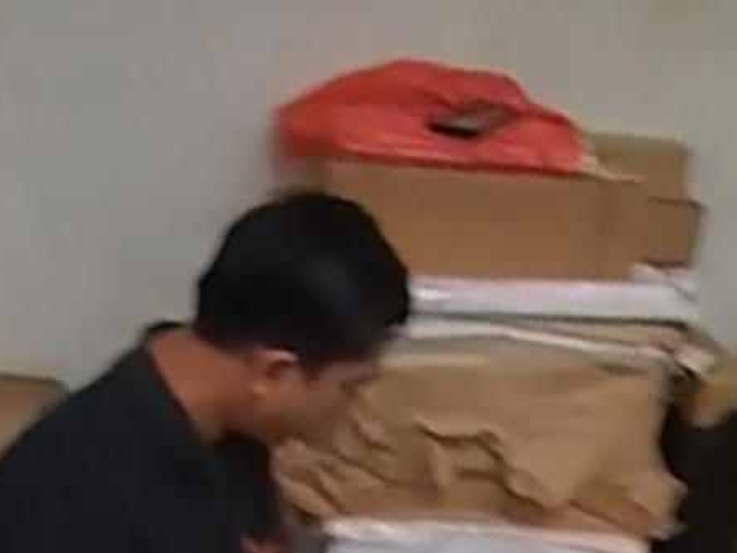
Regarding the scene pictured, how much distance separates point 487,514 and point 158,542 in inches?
27.39

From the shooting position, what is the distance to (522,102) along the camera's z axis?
6.112ft

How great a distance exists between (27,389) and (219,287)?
35.29 inches

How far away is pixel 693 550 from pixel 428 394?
508 mm

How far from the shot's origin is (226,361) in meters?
1.175

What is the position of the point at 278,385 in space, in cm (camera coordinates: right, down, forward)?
(-8.3, 10.1, 119.5)

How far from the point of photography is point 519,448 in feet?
5.771

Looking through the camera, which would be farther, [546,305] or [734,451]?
[734,451]

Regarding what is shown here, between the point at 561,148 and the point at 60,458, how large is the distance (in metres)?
0.898

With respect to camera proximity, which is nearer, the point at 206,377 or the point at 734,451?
the point at 206,377

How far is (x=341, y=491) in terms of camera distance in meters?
1.795

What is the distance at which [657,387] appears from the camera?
1.771 meters

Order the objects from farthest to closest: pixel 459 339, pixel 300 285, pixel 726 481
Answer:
pixel 726 481 → pixel 459 339 → pixel 300 285

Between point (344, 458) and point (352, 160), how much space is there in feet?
1.335

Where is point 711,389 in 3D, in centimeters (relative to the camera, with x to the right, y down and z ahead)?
(49.6, 16.3, 184.0)

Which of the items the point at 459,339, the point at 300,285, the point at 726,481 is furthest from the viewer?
the point at 726,481

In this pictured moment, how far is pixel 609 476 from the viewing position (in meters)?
1.802

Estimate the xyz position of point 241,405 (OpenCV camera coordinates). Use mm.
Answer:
(-117, 119, 1190)

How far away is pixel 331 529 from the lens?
1805 mm

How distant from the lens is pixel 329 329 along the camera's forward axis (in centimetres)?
118.4

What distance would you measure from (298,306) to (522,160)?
72.7 cm

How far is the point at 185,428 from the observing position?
1212mm
